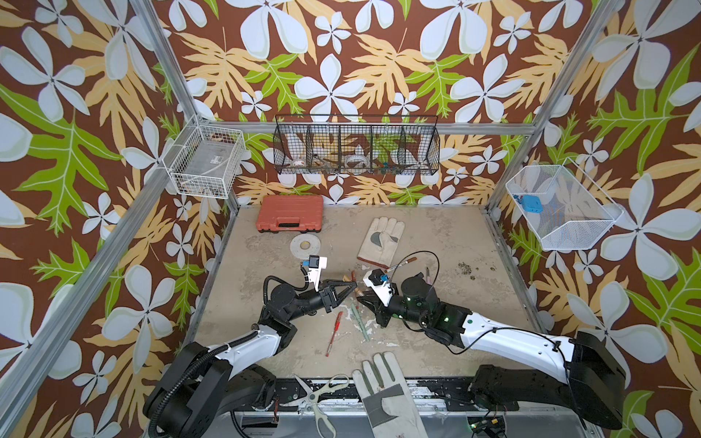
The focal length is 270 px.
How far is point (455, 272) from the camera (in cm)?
101.7
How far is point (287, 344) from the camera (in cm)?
65.8
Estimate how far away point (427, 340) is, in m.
0.86
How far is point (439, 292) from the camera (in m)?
0.97
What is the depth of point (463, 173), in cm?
112.7
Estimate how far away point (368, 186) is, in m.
1.18
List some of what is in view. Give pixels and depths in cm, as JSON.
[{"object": "white tape roll in basket", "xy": [356, 162], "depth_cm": 110.3}, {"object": "red plastic tool case", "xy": [296, 213], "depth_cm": 116.3}, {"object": "red gel pen", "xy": [340, 315], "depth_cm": 90.6}]
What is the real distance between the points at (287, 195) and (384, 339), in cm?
72.9
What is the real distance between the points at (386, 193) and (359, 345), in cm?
66.9
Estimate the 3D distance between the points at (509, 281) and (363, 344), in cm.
59.3
